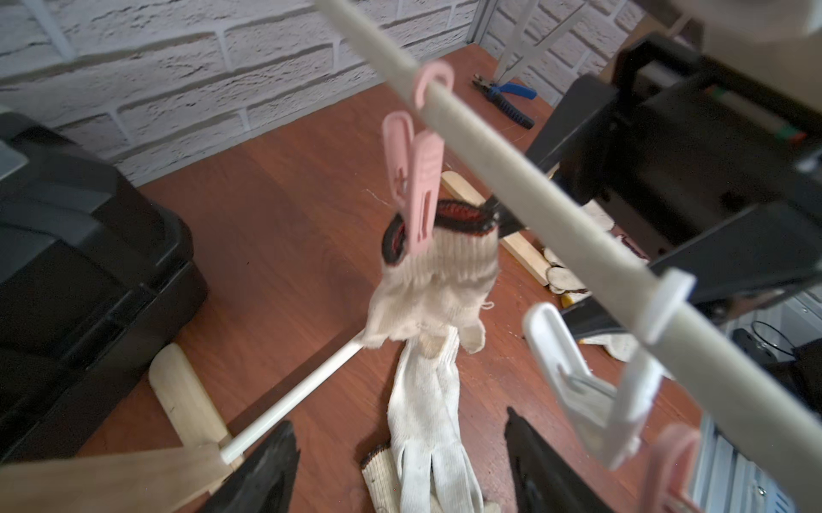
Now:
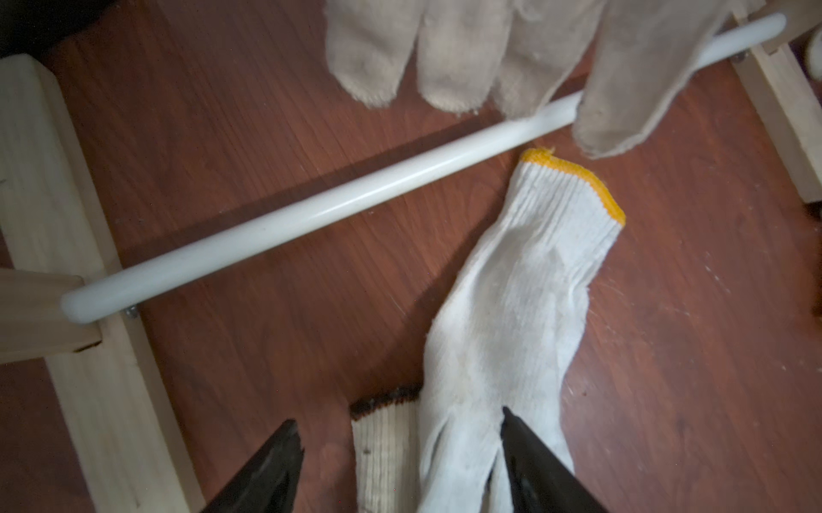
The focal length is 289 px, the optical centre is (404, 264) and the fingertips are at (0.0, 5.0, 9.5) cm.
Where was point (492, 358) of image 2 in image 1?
[418, 413]
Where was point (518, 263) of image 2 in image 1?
[418, 364]
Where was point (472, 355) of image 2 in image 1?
[410, 414]
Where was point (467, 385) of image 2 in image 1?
[410, 429]
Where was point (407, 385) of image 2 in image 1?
[384, 441]
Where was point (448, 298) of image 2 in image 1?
[392, 391]
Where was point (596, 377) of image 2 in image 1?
[474, 405]
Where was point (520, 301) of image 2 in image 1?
[422, 381]
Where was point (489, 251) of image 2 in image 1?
[405, 361]
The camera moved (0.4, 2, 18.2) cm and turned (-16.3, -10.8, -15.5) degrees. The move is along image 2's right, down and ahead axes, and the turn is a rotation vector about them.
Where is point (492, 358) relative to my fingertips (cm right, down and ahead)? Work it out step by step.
Match in image 1: (418, 413)
Lens distortion: small, but non-square pixels can throw off triangulation
Estimated depth ≈ 13.5 cm
Right of the camera ≈ 4.1 cm
Down from the camera ≈ 4.1 cm
From the fingertips = (right, down, depth) - fingertips = (4.1, 4.1, 13.5) - (0.0, 5.0, 9.5) = (4.1, -0.9, 4.0) cm
Between the fingers? no
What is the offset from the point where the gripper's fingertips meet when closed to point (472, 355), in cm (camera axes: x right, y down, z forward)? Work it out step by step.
Match in image 1: (410, 414)
Lens distortion: small, but non-square pixels can throw off triangulation
Estimated depth ≈ 13.6 cm
Right of the camera ≈ 3.2 cm
Down from the camera ≈ 4.0 cm
From the fingertips = (right, down, depth) - fingertips = (3.2, 4.0, 13.6) - (0.0, 5.0, 9.5) = (3.2, -1.0, 4.1) cm
Between the fingers? no
